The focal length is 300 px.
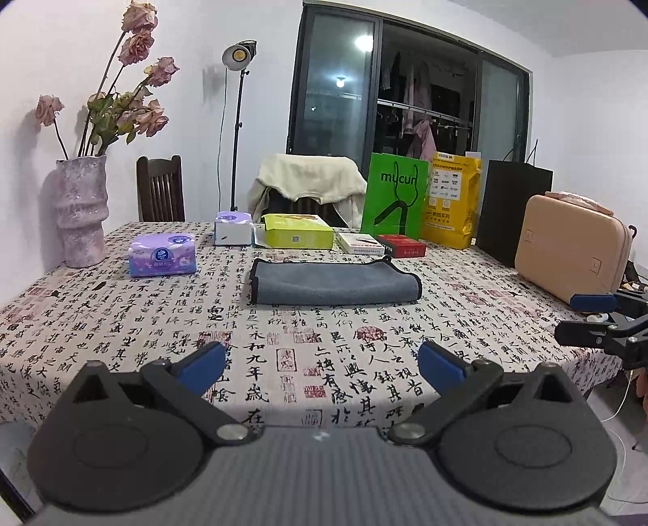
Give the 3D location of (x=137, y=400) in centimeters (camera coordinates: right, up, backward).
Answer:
(-6.0, -4.2, -7.8)

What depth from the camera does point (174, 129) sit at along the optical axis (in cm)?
124.5

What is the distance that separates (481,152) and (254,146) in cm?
202.9

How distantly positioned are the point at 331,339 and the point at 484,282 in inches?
18.32

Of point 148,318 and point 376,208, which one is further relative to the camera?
point 376,208

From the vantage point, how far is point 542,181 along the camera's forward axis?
691 millimetres

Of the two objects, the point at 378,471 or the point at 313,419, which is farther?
the point at 313,419

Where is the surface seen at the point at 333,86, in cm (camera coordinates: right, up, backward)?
(9.4, 145.9, -209.1)

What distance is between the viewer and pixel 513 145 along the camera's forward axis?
7.941ft

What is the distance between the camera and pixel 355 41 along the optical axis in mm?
1935

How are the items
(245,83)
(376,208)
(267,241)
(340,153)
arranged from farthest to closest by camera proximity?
(340,153)
(245,83)
(376,208)
(267,241)

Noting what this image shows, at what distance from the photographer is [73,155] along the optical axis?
504mm

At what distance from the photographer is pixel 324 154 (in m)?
2.313

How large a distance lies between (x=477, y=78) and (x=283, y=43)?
1780 mm

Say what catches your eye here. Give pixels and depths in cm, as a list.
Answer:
- towel (334,283): 53.2 cm

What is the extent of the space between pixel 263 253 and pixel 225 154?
144.3 cm

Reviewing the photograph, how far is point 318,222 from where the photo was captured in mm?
840

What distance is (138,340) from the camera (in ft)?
1.095
